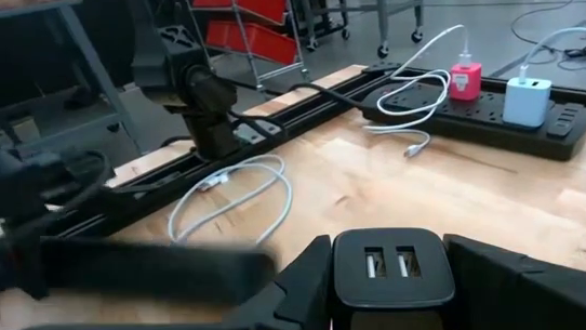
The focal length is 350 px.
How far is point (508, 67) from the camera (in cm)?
260.4
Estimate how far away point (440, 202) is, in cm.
35.1
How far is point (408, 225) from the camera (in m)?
0.33
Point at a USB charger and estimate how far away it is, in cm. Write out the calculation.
Pixel: (390, 277)
Endpoints: (334, 305), (455, 305)
Apparent span = 455 - 334 = 121 px
Real span: about 3.0 cm
Depth = focal length * real span / apparent span = 350 * 3.0 / 121 = 8.7 cm
